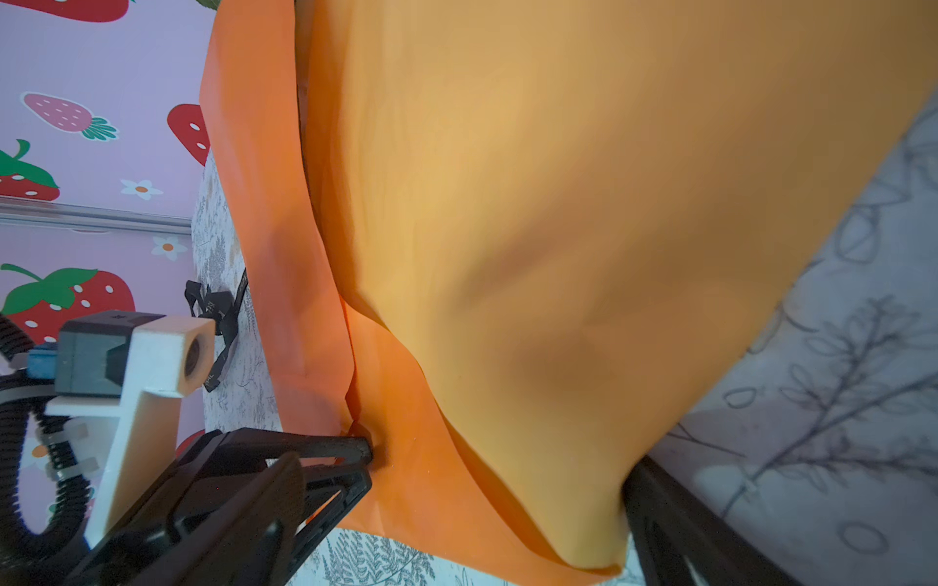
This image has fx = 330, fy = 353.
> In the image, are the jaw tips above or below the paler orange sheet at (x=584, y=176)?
Below.
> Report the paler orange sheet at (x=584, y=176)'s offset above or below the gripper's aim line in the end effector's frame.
7.0 centimetres up.
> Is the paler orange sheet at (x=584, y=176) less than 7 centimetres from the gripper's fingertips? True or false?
False.
